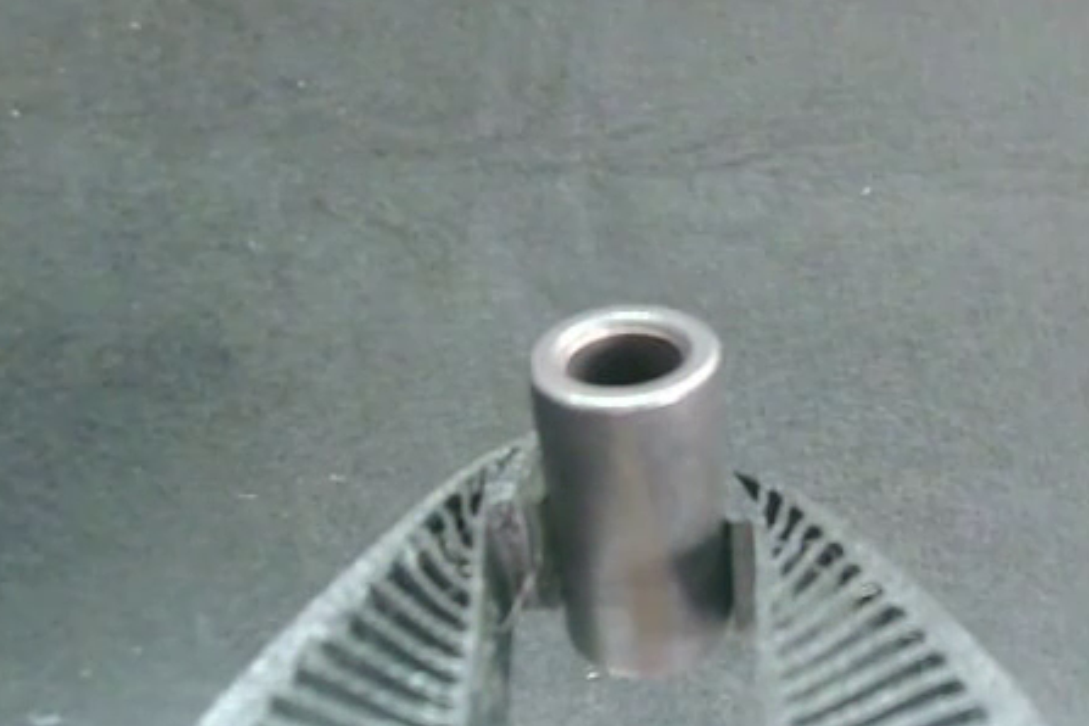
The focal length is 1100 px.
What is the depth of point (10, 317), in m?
0.195
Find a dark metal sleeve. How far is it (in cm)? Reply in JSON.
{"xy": [627, 459], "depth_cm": 11.1}
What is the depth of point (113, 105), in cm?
21.4
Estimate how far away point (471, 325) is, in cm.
22.6
